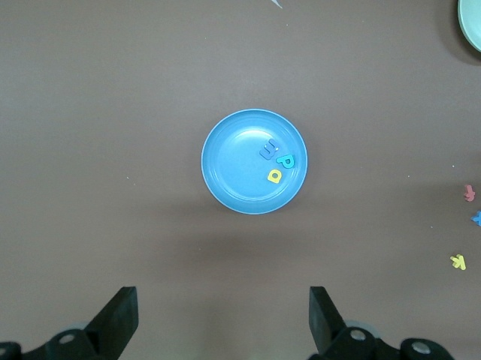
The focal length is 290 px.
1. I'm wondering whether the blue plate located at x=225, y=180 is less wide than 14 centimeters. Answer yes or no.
no
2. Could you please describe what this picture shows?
A robot gripper's two black fingers are seen over a grey-brown surface with a round blue plate holding small letter-shaped pieces, a few more colourful pieces to the right, and part of a light teal object in the top right corner.
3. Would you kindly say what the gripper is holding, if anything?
It isn't holding anything
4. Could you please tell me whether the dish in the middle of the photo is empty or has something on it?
It has a few small pieces on it
